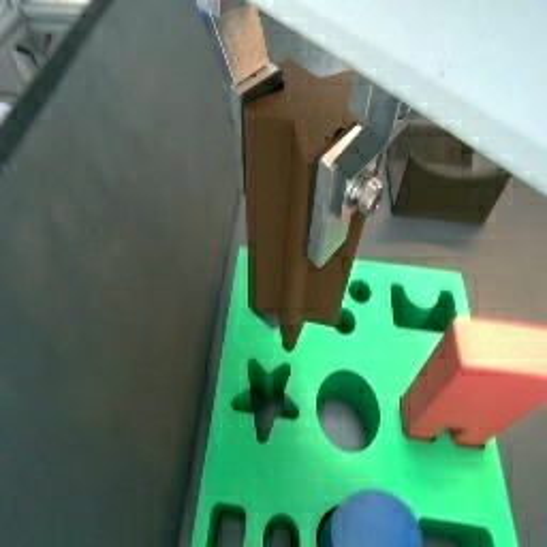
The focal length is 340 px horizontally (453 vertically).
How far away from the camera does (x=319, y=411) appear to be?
0.320m

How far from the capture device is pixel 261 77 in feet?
0.427

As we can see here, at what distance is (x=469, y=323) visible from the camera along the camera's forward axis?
198 mm

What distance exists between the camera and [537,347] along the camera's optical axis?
0.191 metres

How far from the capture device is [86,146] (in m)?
0.299

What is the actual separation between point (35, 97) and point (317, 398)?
0.314 m

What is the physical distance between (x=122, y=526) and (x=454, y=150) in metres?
0.515

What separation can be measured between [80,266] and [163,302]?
0.078 m

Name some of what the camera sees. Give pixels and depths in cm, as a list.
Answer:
- green board [298, 481]: 25.4 cm

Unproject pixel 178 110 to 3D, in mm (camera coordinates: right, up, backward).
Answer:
(-106, 149, -399)

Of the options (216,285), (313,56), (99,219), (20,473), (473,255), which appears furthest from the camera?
(313,56)

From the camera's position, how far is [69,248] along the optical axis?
266mm

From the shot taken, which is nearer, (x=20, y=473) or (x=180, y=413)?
(x=20, y=473)

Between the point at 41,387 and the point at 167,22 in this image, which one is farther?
the point at 167,22

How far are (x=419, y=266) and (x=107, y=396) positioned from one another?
0.353m

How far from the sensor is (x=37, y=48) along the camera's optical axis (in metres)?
0.805

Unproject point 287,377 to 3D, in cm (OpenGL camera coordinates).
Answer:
(1.9, -7.1, -31.1)

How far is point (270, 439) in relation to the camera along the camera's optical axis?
268 mm
